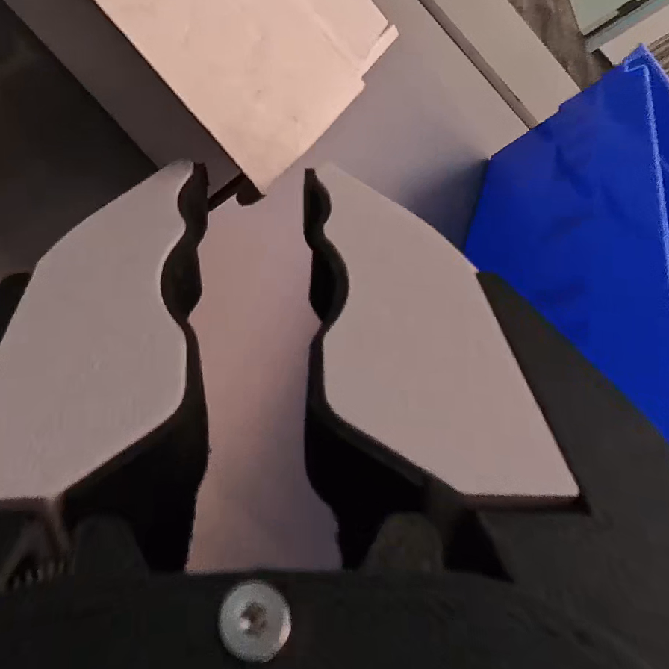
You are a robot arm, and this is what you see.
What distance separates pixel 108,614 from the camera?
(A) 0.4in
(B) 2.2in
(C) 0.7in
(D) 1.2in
(B)
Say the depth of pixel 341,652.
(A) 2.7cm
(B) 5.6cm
(B)
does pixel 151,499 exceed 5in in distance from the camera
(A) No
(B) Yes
(A)
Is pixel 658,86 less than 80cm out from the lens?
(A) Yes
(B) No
(A)
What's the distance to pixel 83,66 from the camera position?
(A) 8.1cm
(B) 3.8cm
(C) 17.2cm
(C)
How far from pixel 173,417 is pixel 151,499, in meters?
0.010m
